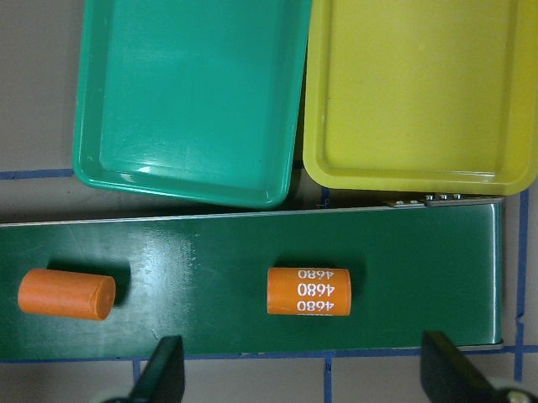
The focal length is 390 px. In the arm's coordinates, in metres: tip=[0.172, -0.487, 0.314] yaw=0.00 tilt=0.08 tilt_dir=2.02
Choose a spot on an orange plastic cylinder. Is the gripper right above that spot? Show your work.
Orange plastic cylinder: pixel (298, 291)
Going straight down, the gripper lands at: (292, 248)
Offset right in the image ≈ 0.005 m
Offset up in the image ≈ -0.039 m
Image right, in the arm's axes = (cos(yaw), sin(yaw)) = (cos(0.00), sin(0.00)) = (1.000, 0.000)
Image up, in the arm's axes = (-sin(yaw), cos(yaw)) = (0.000, 1.000)
Move = offset right * image right + offset up * image up = 0.005 * (1.000, 0.000) + (-0.039) * (0.000, 1.000) = (0.005, -0.039) m
Goal = tip + move = (0.172, -0.487) + (0.005, -0.039) = (0.177, -0.526) m
Length of the move = sqrt(0.005^2 + (-0.039)^2) = 0.039 m
Lined up (within 0.02 m)? 0.039 >= 0.02, so no
